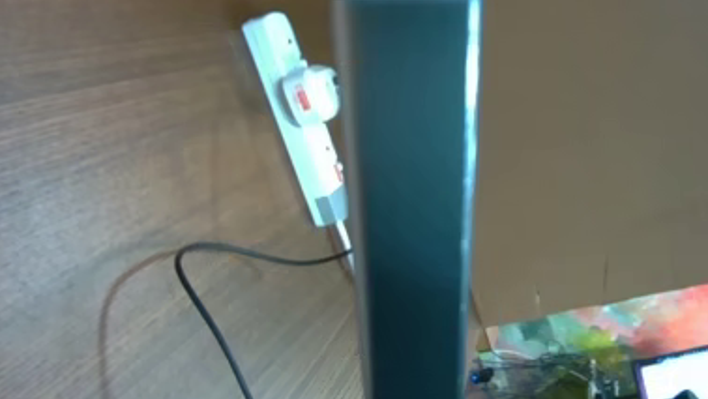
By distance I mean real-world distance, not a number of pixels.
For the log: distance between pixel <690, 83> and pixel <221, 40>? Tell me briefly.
Looks like 25.4 inches.
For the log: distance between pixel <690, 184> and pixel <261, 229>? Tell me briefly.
Looks like 26.4 inches.
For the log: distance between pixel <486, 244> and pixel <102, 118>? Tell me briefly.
Looks like 28.3 inches.
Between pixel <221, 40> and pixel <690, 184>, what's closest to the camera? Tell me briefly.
Pixel <221, 40>, it seems.
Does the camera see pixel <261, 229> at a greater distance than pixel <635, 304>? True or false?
False
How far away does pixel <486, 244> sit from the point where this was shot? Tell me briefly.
It's about 39.4 inches away.
